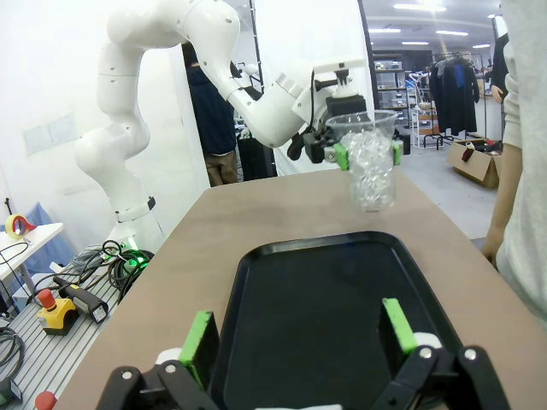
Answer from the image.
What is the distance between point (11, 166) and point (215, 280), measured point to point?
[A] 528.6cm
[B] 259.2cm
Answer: [B]
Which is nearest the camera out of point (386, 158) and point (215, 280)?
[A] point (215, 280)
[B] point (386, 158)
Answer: [B]
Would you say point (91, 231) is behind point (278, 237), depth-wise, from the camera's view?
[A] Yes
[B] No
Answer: [A]
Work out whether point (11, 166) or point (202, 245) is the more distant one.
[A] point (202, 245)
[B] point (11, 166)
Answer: [B]
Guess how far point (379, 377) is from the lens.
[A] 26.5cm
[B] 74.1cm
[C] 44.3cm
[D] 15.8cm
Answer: [A]
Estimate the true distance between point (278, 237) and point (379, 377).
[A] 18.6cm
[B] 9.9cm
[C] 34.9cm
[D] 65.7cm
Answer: [C]
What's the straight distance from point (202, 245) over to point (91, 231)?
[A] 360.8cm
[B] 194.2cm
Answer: [B]
